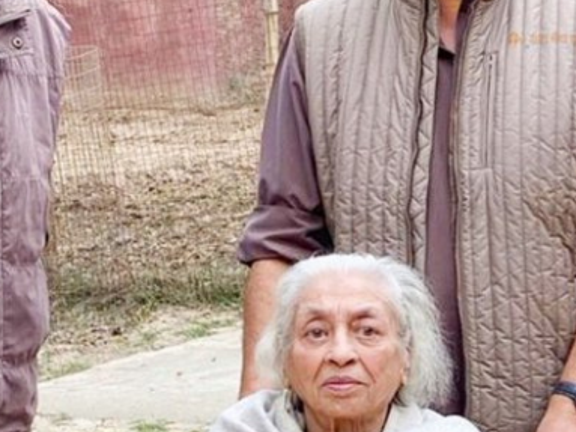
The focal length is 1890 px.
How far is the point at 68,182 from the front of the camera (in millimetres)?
10520

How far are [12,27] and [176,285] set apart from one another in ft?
24.4

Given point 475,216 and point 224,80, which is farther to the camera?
point 224,80

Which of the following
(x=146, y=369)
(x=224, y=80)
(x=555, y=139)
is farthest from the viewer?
(x=224, y=80)

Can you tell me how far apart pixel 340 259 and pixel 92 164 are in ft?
24.7

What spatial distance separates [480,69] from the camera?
3.00m

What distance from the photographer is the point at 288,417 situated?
122 inches

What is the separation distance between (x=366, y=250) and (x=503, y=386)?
1.01 ft

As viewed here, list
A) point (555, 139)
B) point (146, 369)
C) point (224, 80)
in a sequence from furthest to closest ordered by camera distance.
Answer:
point (224, 80) > point (146, 369) > point (555, 139)

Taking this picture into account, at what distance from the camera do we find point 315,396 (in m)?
3.05

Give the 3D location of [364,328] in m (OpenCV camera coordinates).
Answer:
(0.12, 0.18, 3.05)

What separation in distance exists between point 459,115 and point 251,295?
0.50 metres

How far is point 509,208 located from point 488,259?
0.29 ft

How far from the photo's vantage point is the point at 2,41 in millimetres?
3036

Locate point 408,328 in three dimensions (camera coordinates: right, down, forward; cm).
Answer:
(19, 18, 302)

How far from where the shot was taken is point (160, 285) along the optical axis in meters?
10.5

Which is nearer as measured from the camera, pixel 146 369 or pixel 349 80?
pixel 349 80

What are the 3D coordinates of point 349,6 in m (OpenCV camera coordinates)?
(0.10, -0.35, 3.15)

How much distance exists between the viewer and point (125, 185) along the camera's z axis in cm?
1060

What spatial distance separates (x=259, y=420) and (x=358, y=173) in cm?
43

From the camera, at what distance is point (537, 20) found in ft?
9.86

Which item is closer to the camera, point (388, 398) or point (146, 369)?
point (388, 398)

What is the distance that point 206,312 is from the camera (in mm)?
10287
